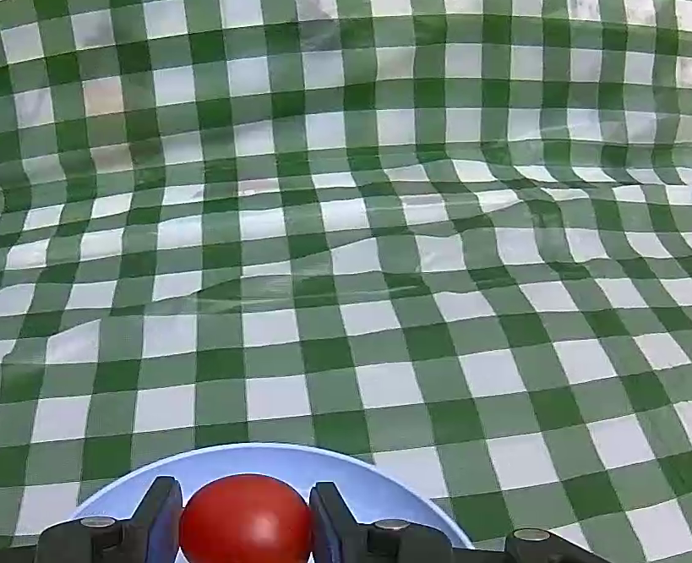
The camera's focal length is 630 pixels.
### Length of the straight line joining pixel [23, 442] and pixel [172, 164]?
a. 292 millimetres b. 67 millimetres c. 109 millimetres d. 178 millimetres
a

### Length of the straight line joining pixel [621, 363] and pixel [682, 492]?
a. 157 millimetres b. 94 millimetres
b

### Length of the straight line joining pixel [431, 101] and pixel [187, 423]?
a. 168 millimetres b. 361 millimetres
b

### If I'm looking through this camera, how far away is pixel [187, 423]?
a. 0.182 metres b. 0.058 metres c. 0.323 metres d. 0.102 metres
c

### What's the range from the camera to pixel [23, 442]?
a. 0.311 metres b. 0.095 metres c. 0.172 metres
a

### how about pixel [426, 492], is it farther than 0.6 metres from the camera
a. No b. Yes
a

